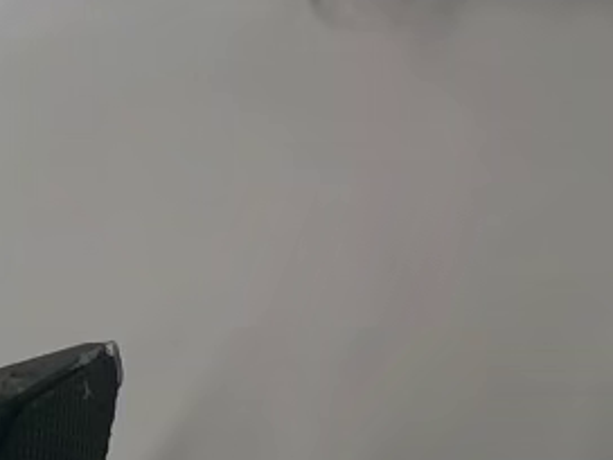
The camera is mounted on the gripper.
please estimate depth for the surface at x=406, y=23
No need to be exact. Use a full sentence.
Looking through the camera, the surface at x=406, y=23 is about 10in away.
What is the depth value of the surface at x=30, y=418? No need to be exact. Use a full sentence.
From the viewpoint of this photo, the surface at x=30, y=418 is 3in away.
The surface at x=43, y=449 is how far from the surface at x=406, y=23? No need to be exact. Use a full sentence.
The distance from the surface at x=406, y=23 to the surface at x=43, y=449 is 8in.
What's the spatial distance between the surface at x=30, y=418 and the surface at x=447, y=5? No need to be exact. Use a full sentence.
The distance separating the surface at x=30, y=418 and the surface at x=447, y=5 is roughly 9in.
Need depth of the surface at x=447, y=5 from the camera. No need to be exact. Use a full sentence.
The camera is separated from the surface at x=447, y=5 by 11in.
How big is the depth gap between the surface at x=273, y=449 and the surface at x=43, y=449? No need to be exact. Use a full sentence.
With the surface at x=43, y=449 set to zero depth, the surface at x=273, y=449 sits at 3in.
